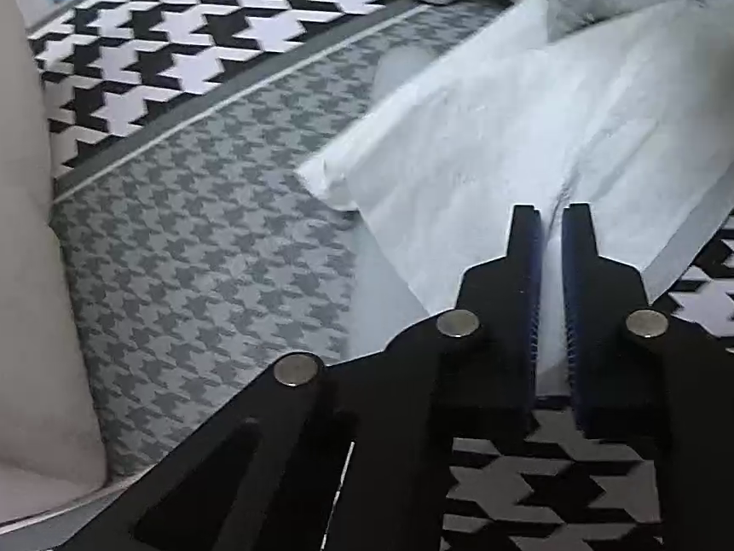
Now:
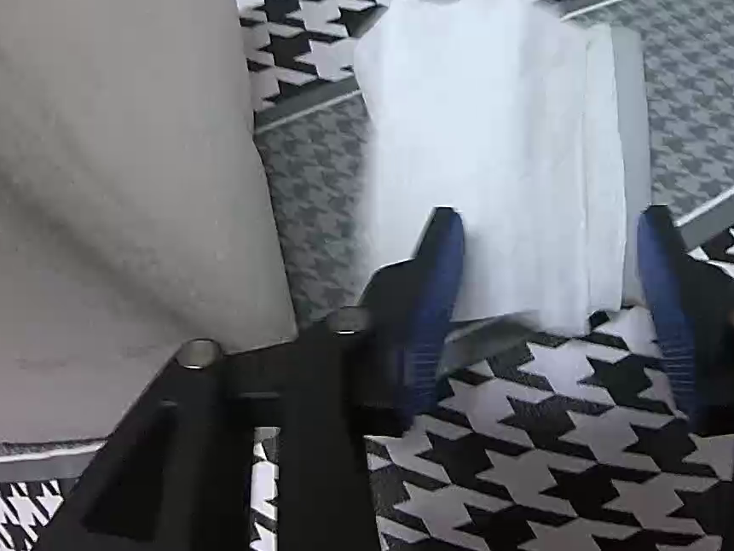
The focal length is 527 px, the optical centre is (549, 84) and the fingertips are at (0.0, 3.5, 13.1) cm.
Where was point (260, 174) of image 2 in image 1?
[53, 252]
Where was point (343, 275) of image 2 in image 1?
[132, 359]
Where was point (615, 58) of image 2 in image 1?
[404, 82]
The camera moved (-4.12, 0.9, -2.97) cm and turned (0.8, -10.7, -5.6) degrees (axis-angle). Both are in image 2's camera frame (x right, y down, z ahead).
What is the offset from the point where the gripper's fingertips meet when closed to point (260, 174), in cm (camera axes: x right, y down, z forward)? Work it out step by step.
Match in image 1: (53, 252)
Lens distortion: too large to triangulate
Depth by eye ≈ 15.3 cm
Right of the camera ≈ -9.5 cm
Down from the camera ≈ 2.9 cm
From the fingertips = (right, down, depth) - fingertips = (-9.5, 2.9, 15.3) - (0.0, 3.5, 13.1) = (-9.5, -0.6, 2.2) cm
Is that point where the fingertips would close? no
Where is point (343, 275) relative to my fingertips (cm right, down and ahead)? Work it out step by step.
Match in image 1: (132, 359)
Lens distortion: too large to triangulate
Depth by eye ≈ 14.8 cm
Right of the camera ≈ -6.4 cm
Down from the camera ≈ 6.0 cm
From the fingertips = (right, down, depth) - fingertips = (-6.4, 6.0, 14.8) - (0.0, 3.5, 13.1) = (-6.4, 2.5, 1.7) cm
Is that point where the fingertips would close? no
